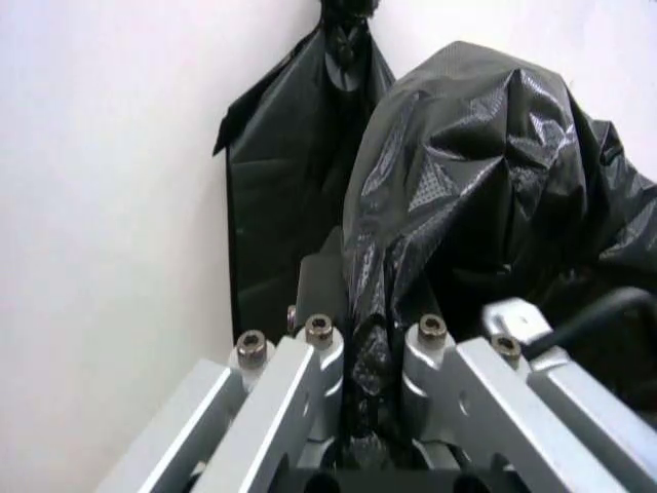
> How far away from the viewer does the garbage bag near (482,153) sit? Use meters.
Roughly 0.112 m
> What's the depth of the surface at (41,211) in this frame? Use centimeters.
Roughly 38.7 cm
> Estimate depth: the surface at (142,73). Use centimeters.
Roughly 38.5 cm
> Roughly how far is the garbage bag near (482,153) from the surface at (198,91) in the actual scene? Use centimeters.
Roughly 38.5 cm
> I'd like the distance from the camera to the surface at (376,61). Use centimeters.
Roughly 42.8 cm
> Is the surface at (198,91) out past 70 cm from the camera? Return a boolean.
False
